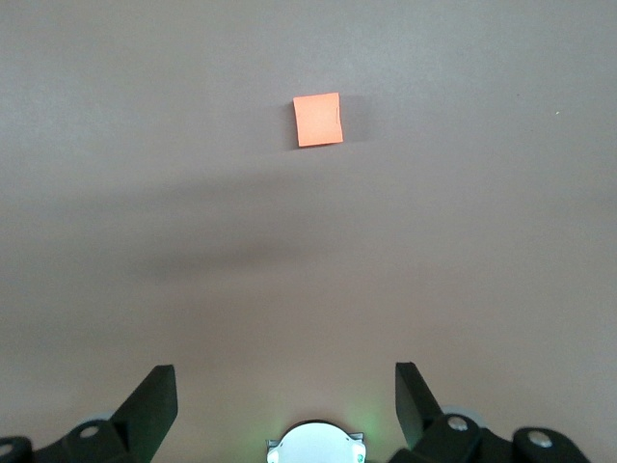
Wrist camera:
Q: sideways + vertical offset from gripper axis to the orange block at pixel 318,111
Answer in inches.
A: 1.0 inches right, then 7.3 inches up
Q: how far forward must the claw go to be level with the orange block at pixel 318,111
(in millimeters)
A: 372 millimeters
